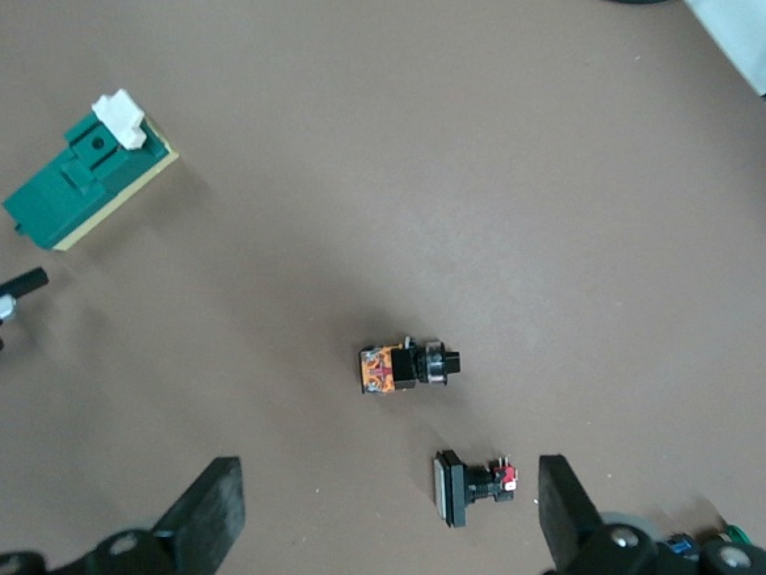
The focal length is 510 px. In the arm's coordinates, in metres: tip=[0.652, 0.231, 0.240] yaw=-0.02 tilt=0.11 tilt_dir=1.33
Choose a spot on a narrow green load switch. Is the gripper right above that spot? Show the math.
Narrow green load switch: at (114, 151)
Where the gripper would land: (399, 367)
Error right in the picture ≈ -0.200 m
Error up in the picture ≈ 0.161 m
Picture right, in the arm's axes = (cos(yaw), sin(yaw)) = (cos(-0.02), sin(-0.02)) = (1.000, -0.020)
Picture up, in the arm's axes = (-sin(yaw), cos(yaw)) = (0.020, 1.000)
Move = error right × picture right + error up × picture up = -0.200 × (1.000, -0.020) + 0.161 × (0.020, 1.000) = (-0.197, 0.165) m
New position = tip + move = (0.652, 0.231) + (-0.197, 0.165) = (0.455, 0.396) m
Length of the move = √((-0.197)² + 0.165²) = 0.257 m
Lined up (within 0.02 m)? 0.257 ≥ 0.02, so no
